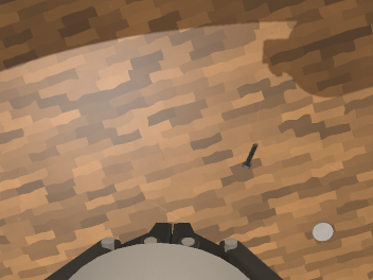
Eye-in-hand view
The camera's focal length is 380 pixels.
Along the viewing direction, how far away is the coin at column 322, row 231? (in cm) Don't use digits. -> forty-one centimetres
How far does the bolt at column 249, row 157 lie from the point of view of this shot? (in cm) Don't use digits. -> thirty-eight centimetres
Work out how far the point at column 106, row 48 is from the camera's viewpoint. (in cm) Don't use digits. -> thirty-six centimetres
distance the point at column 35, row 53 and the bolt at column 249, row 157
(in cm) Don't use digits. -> twenty-three centimetres
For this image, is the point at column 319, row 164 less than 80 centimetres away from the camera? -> yes
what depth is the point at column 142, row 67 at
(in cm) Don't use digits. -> thirty-seven centimetres
